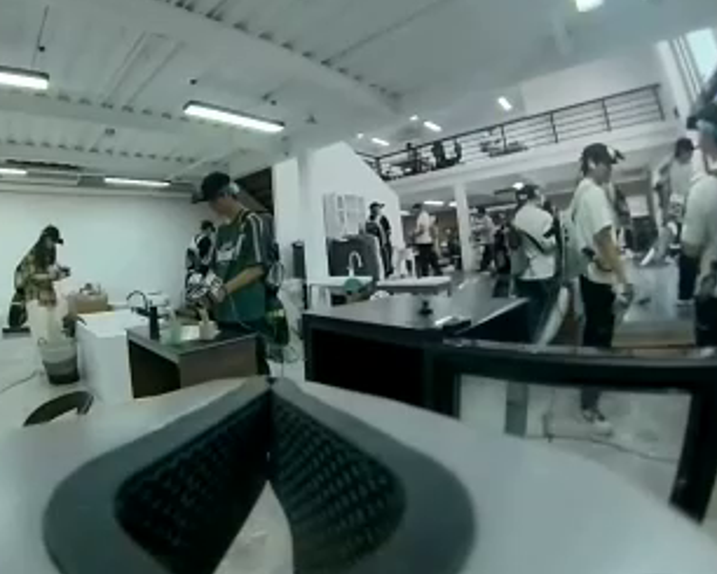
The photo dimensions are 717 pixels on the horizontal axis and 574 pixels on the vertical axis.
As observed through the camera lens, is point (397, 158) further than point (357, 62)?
Yes

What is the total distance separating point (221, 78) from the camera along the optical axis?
262.5 centimetres

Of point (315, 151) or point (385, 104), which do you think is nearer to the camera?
point (385, 104)

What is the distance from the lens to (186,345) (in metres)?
1.587

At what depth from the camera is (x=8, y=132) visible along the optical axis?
264.4 cm

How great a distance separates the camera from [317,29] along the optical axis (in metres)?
2.157

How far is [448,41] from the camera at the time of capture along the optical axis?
2537 millimetres

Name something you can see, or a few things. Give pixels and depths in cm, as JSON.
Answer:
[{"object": "fridge", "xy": [453, 357], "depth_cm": 49.3}]

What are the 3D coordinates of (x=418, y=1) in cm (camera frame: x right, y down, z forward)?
(50.6, -188.2, 195.8)

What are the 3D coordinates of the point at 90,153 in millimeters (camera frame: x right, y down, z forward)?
(-3673, -1743, 3742)

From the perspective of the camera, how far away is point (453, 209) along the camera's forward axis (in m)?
5.071

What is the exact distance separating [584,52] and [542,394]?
3.353m

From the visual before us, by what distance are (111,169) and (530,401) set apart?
17.856ft

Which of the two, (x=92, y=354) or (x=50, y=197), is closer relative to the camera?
(x=92, y=354)

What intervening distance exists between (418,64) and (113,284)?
200.30 inches

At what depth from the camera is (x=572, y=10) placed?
203.7 cm

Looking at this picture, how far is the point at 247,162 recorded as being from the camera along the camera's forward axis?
4.636m

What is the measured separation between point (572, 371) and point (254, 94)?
3.582 meters
